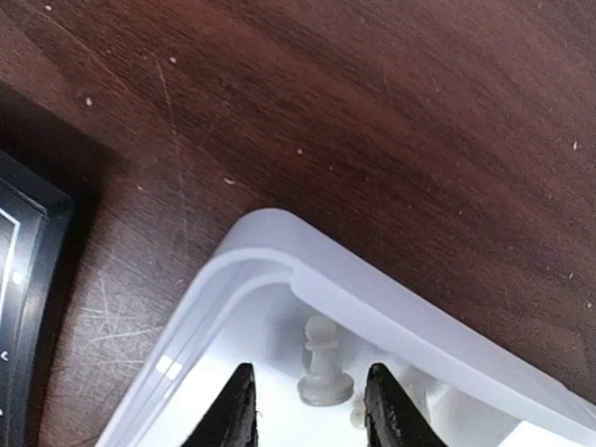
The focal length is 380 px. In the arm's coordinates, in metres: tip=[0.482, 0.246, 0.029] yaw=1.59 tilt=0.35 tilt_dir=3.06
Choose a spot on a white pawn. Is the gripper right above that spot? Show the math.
White pawn: pixel (326, 386)
Where the gripper would land: (311, 376)
Error right in the image ≈ 0.004 m
Error up in the image ≈ -0.003 m
Image right, in the arm's axes = (cos(yaw), sin(yaw)) = (cos(1.59), sin(1.59)) = (-0.019, 1.000)
Image up, in the arm's axes = (-sin(yaw), cos(yaw)) = (-1.000, -0.019)
Move = error right * image right + error up * image up = 0.004 * (-0.019, 1.000) + (-0.003) * (-1.000, -0.019) = (0.003, 0.004) m
New position = tip + move = (0.482, 0.246) + (0.003, 0.004) = (0.485, 0.250) m
Distance to move = sqrt(0.003^2 + 0.004^2) = 0.005 m
Lined up (within 0.02 m)? 0.005 < 0.02, so yes
